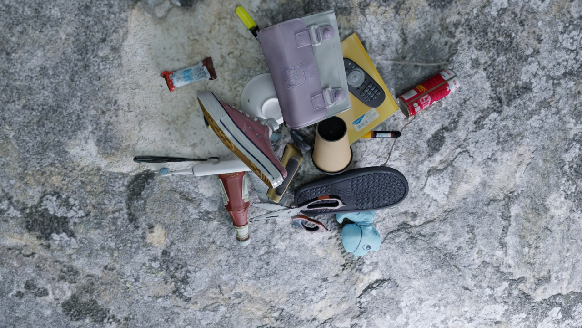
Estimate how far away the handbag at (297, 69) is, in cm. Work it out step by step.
Edge pixels: (293, 18), (325, 118)
Real span parallel to the image plane ≈ 20.1 cm
Apparent span = √((325 − 293)² + (118 − 18)²) = 105 px
Focal length ≈ 420 px
Distance from the camera = focal length × real span / apparent span = 420 × 20.1 / 105 = 80.4 cm
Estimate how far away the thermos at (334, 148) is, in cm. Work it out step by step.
Edge pixels: (333, 116), (332, 174)
Real span parallel to the image plane ≈ 12.3 cm
Apparent span = √((333 − 332)² + (174 − 116)²) = 58 px
Distance from the camera = focal length × real span / apparent span = 420 × 12.3 / 58 = 89.1 cm
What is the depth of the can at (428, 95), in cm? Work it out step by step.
Edge pixels: (400, 109), (456, 75)
Real span parallel to the image plane ≈ 14.8 cm
Apparent span = √((456 − 400)² + (109 − 75)²) = 66 px
Distance from the camera = focal length × real span / apparent span = 420 × 14.8 / 66 = 94.2 cm
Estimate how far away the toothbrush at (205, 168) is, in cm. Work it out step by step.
Edge pixels: (159, 173), (245, 165)
Real span parallel to the image plane ≈ 18.4 cm
Apparent span = √((245 − 159)² + (173 − 165)²) = 86 px
Distance from the camera = focal length × real span / apparent span = 420 × 18.4 / 86 = 89.9 cm
